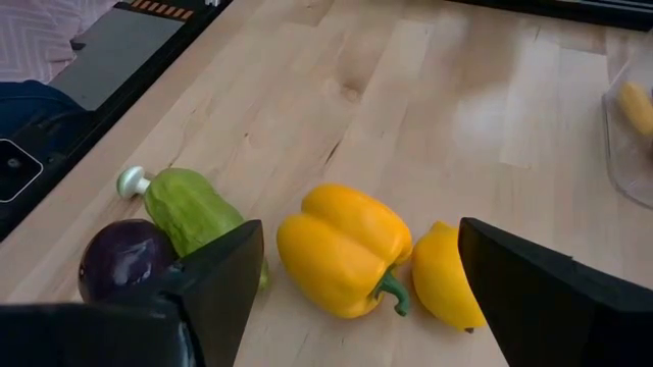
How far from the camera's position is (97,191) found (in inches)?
11.76

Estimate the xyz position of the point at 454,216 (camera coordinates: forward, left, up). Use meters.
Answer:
(0.269, -0.106, -0.026)

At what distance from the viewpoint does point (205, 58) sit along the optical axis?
397 millimetres

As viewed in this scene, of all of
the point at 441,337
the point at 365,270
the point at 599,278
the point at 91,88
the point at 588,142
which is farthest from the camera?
the point at 91,88

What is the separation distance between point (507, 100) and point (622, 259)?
0.173 m

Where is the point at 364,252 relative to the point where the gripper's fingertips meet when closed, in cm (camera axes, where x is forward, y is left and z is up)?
(8.3, -1.3, -2.1)

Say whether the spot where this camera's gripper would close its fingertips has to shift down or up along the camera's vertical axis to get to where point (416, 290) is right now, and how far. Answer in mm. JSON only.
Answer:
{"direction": "down", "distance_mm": 53}

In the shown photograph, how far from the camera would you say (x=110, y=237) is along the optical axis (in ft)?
0.692

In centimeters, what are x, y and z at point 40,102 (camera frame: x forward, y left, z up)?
(33.9, 29.5, 8.6)

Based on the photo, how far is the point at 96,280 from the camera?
198 millimetres

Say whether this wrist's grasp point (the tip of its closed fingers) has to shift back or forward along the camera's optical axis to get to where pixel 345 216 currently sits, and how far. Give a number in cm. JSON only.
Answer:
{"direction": "forward", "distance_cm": 9.0}

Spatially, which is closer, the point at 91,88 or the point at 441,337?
the point at 441,337

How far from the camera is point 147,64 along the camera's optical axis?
394mm

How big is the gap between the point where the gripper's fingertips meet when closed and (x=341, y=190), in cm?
10.1

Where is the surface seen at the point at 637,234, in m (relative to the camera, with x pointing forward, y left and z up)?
(0.253, -0.242, -0.039)

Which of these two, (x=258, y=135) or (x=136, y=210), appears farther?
(x=258, y=135)

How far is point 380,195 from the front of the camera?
0.283 meters

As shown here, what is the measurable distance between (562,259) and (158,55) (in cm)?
45.2

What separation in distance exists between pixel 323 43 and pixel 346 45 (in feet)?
0.090

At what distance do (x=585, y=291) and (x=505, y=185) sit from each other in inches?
9.77

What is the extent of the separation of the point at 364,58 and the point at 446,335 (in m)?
0.298

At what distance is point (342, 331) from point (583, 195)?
0.751ft

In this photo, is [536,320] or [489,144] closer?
[536,320]

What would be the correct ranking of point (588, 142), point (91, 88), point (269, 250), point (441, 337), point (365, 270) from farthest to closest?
point (91, 88)
point (588, 142)
point (269, 250)
point (441, 337)
point (365, 270)

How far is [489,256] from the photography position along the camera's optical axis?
0.087m

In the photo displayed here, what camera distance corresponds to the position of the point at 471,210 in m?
0.271

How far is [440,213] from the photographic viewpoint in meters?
0.271
